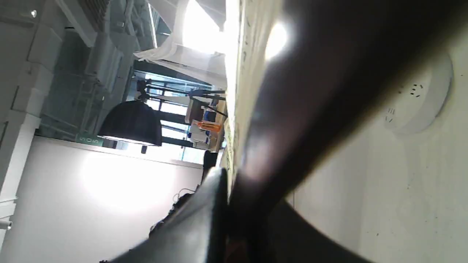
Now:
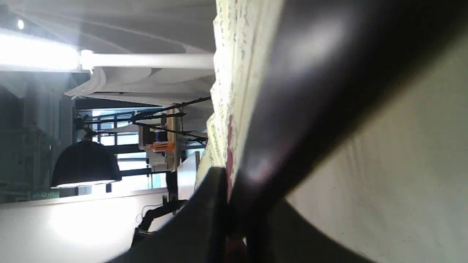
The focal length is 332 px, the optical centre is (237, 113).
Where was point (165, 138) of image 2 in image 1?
[213, 119]
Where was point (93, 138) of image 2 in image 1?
[147, 101]
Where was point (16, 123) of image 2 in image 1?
[79, 68]
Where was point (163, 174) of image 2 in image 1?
[202, 152]
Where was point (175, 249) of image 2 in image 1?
on the gripper
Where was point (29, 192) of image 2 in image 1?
[75, 134]
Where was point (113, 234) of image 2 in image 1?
[141, 194]
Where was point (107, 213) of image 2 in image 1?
[140, 174]
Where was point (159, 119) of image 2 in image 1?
[211, 100]
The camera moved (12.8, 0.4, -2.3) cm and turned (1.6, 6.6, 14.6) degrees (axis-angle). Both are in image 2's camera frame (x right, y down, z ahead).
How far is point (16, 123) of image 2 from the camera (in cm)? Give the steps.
Same point in image 1: (79, 68)
Lens distortion: small
Without the rotation = (79, 68) rotated by (-1.6, -6.6, -14.6) degrees = (24, 124)
Shift in x = 24 - 16 = 8 px, too small to triangulate
Depth by eye ≈ 489.2 cm
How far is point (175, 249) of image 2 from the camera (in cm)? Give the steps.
Same point in image 1: it moves with the camera, so can't triangulate
Depth by eye ≈ 6.5 cm
